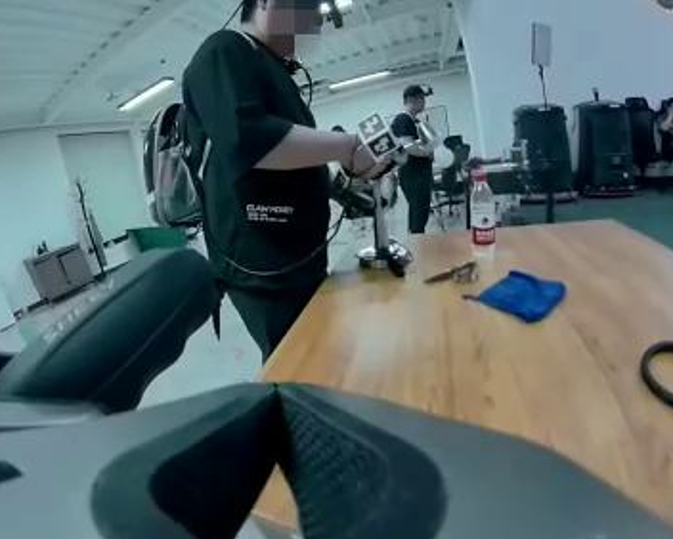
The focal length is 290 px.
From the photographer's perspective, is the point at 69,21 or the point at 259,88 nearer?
the point at 259,88

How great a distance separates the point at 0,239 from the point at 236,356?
12.737 feet

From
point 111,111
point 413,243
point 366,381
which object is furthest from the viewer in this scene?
point 111,111

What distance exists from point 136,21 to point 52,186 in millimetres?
2904

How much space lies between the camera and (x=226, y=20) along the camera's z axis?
93.92 inches

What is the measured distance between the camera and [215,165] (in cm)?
61.4

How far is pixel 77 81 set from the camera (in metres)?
2.130

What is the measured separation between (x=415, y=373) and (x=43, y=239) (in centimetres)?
492.7

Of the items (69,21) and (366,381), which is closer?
(366,381)

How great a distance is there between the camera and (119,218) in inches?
155.06

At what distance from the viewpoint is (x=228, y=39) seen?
1.646 feet

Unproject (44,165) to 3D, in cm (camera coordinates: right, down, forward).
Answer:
(-425.1, -150.3, 273.9)

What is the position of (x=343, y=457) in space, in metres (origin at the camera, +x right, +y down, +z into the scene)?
(0.004, 0.051, 0.074)

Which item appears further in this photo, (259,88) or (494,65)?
(494,65)

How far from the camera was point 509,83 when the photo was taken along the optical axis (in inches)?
106.60

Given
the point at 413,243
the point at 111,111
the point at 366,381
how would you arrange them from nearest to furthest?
the point at 366,381 → the point at 413,243 → the point at 111,111

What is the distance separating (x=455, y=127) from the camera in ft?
16.076

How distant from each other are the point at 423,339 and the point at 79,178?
16.971 ft

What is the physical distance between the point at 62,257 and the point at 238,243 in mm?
4087

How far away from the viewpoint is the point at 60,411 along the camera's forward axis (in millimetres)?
74

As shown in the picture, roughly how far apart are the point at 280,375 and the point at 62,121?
211.00 inches

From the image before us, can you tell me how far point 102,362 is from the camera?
0.323ft

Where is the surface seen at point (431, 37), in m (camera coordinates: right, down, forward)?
(1.835, -3.916, 4.149)
